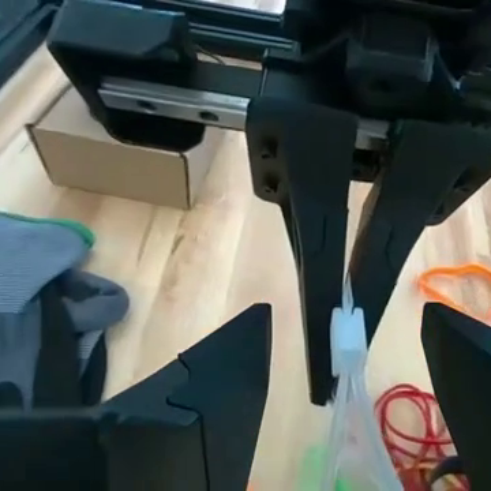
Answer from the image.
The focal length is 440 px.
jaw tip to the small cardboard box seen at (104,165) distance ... 252 mm
